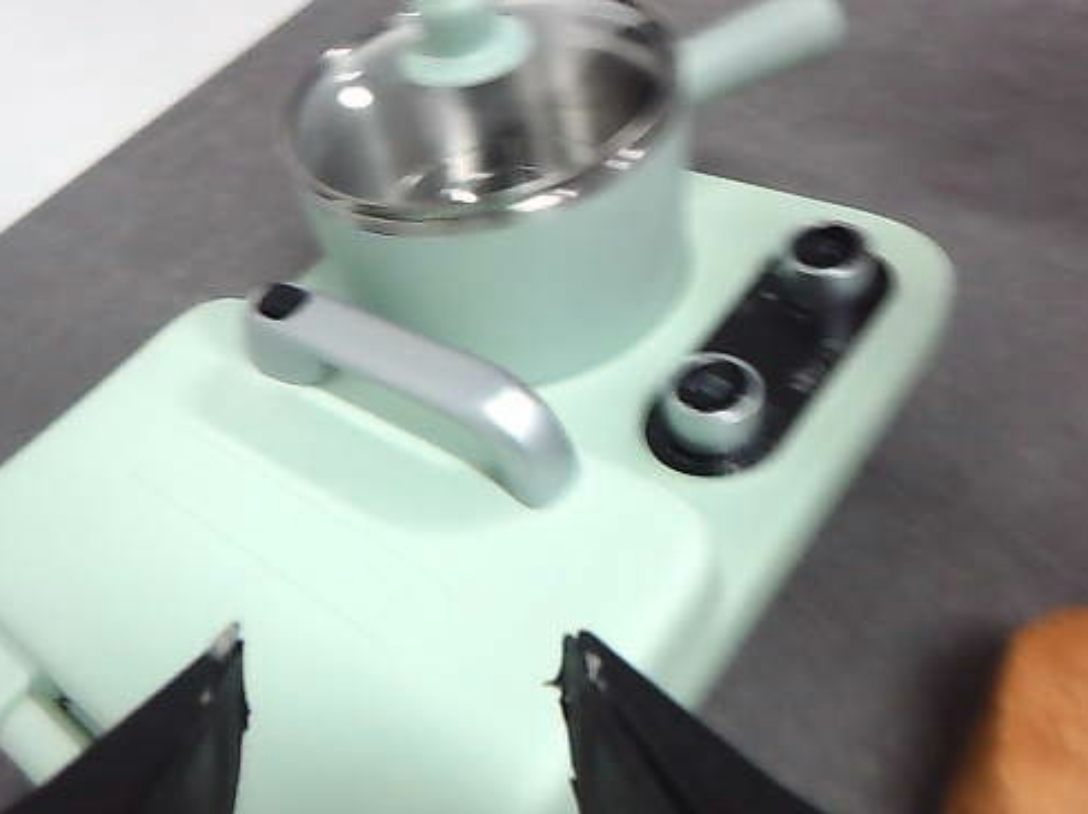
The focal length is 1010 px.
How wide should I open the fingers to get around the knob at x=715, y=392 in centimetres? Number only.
3.3
